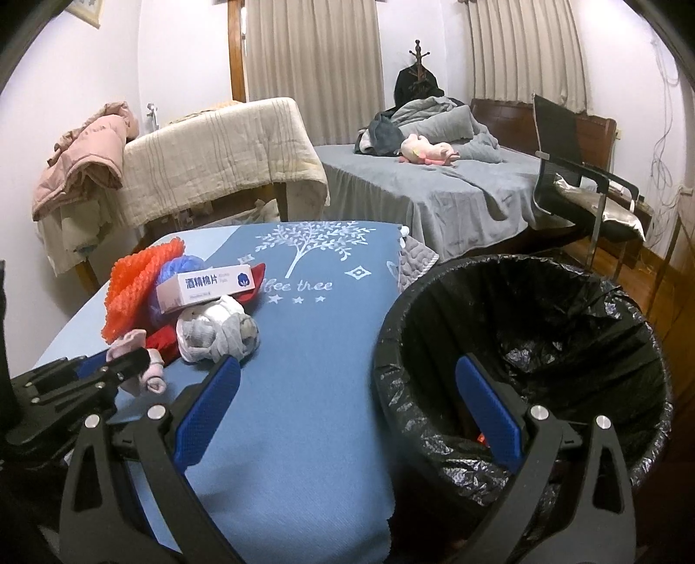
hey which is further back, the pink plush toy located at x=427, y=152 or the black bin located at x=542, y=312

pink plush toy

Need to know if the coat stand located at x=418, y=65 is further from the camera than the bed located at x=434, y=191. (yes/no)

yes

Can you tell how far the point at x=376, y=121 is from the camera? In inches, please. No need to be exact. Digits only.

63

